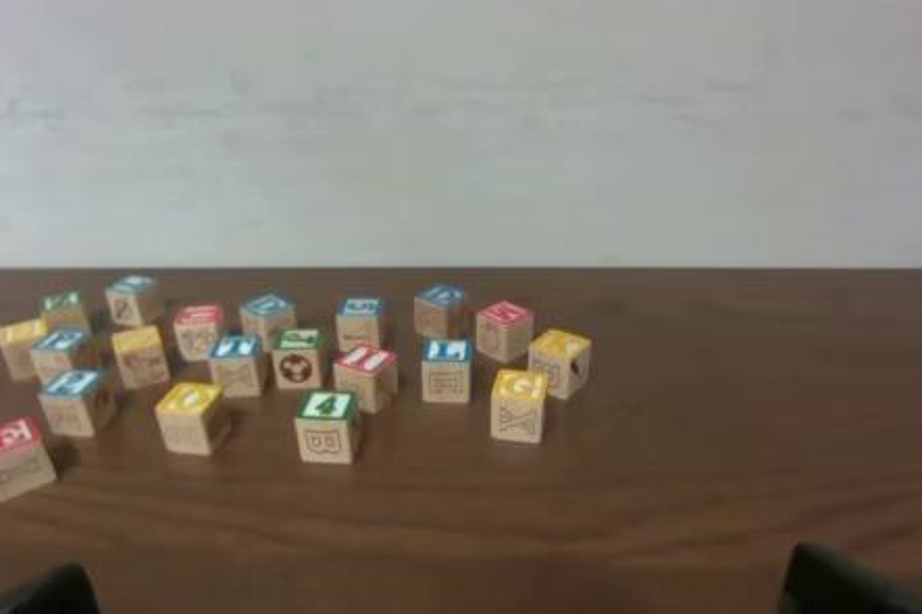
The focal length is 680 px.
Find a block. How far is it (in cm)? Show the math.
Pixel: (7, 446)
Edges: (0, 426), (26, 489)
Apparent size = sqrt((26 - 0)^2 + (489 - 426)^2) = 68 px
True size ≈ 3.7 cm
Distance = focal length * true size / apparent size = 680 * 3.7 / 68 = 37.0 cm
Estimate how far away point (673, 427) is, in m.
0.402
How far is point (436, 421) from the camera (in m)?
0.415
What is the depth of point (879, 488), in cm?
35.1
